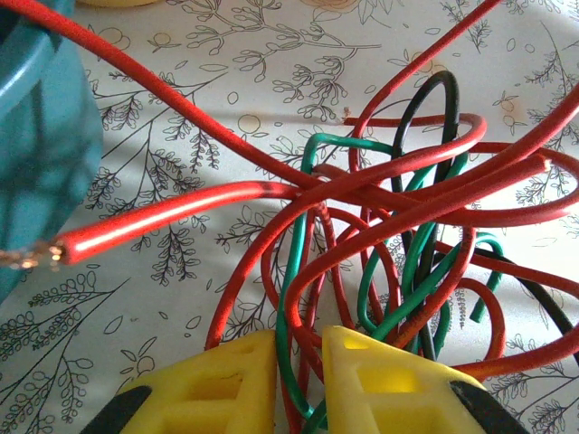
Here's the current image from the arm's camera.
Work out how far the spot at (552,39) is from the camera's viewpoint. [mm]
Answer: Estimated at 194mm.
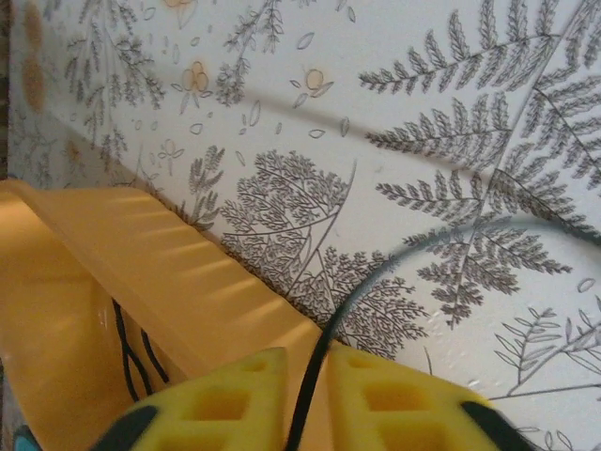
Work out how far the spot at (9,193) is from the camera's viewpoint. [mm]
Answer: Estimated at 163mm.
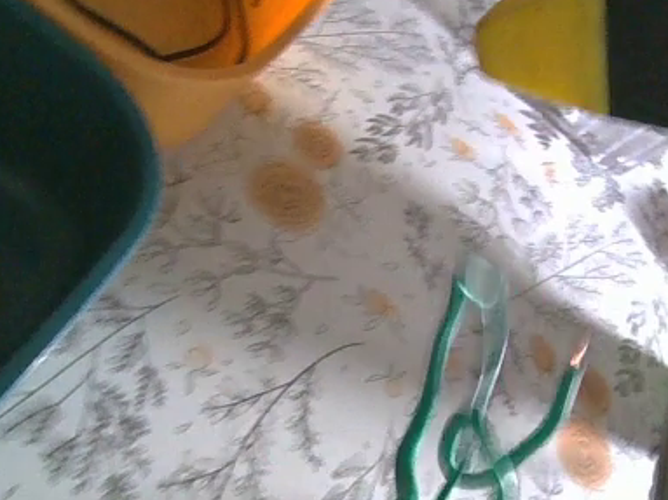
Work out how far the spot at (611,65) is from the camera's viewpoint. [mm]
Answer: Estimated at 163mm.
